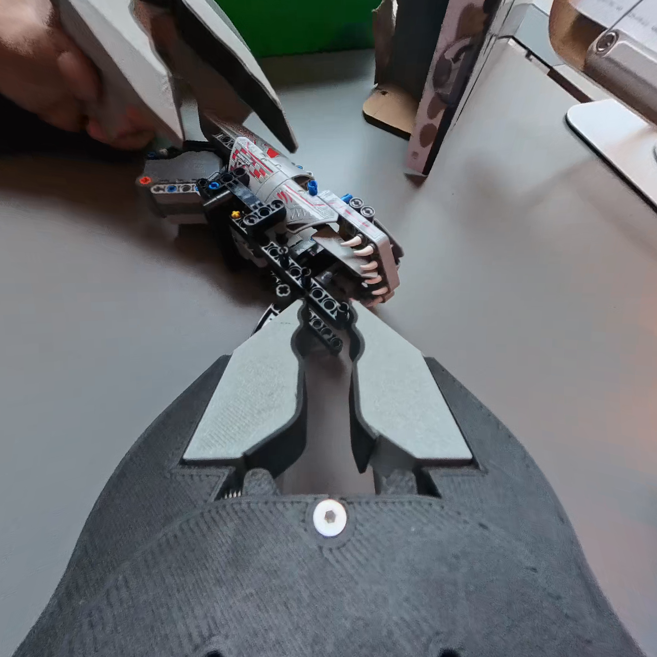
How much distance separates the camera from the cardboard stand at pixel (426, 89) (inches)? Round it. roughly 7 in
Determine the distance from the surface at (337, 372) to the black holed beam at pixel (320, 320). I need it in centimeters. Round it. roughly 4 cm
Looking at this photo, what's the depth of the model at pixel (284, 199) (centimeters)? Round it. roughly 14 cm
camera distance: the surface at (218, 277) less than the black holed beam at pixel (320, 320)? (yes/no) no
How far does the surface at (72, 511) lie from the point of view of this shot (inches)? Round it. roughly 5 in
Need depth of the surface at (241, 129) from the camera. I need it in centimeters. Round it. roughly 18 cm
